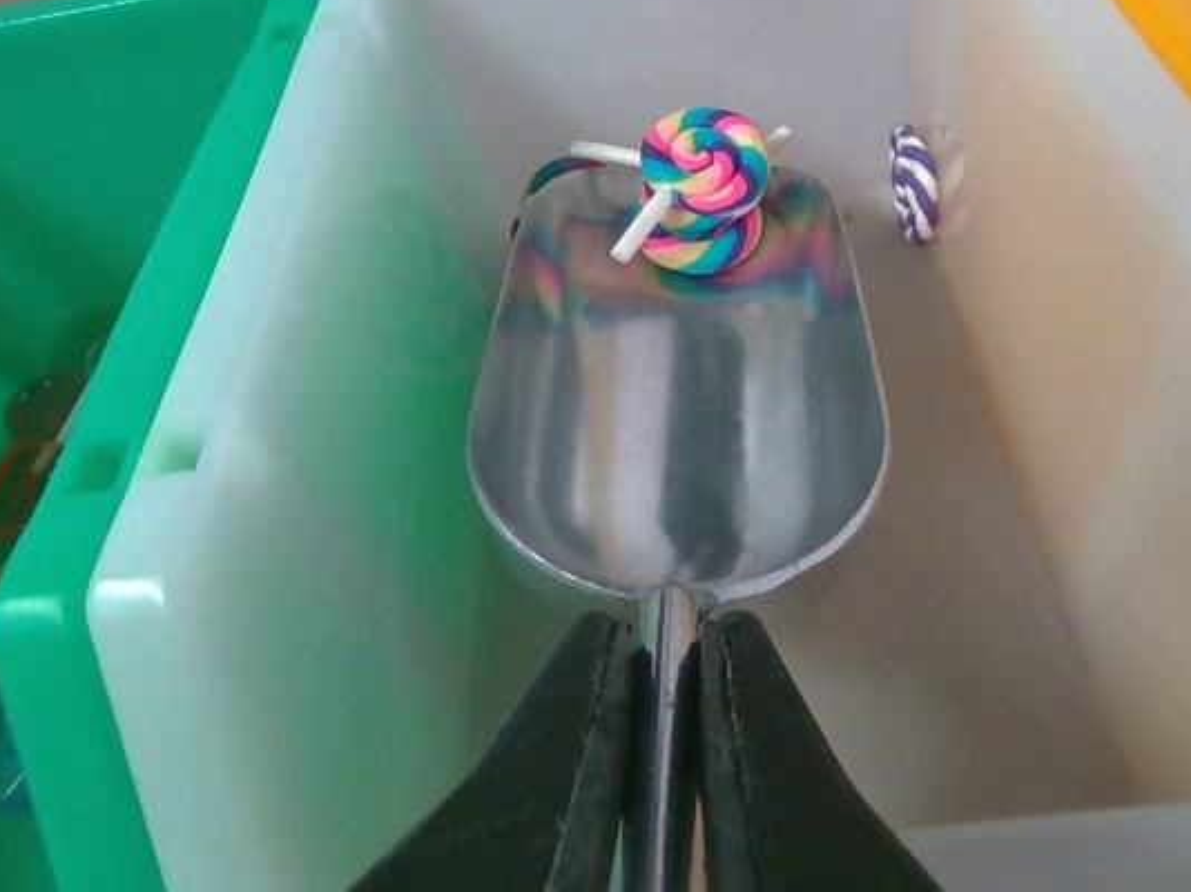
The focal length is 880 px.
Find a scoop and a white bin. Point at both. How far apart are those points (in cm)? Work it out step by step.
Scoop: at (683, 518), depth ≈ 11.0 cm
White bin: at (1085, 658), depth ≈ 13.5 cm
Difference across the image ≈ 6.9 cm
Depth difference = 13.5 - 11.0 = 2.5 cm
Total distance = sqrt(difference across the image^2 + depth difference^2) = sqrt(6.9^2 + 2.5^2) = 7.3 cm
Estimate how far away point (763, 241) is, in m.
0.163
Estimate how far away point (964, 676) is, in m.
0.136
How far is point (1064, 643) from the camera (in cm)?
13.7
